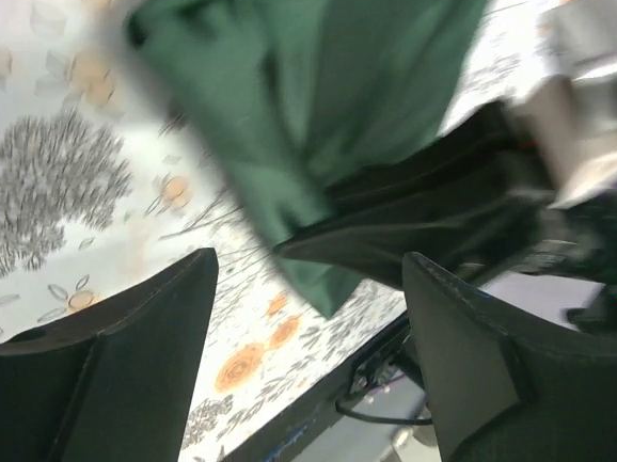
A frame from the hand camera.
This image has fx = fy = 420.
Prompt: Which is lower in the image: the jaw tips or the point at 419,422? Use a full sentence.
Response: In the image, the point at 419,422 appears lower than the jaw tips.

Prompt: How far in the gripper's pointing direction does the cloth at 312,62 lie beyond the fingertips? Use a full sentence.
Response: Projected onto the approach axis, the distance from the fingertips to the cloth at 312,62 comes to 9.9 centimetres.

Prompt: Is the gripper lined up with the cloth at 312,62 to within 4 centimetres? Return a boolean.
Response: True

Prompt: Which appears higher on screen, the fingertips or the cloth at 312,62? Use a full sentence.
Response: In the photo, the cloth at 312,62 appears higher than the fingertips.

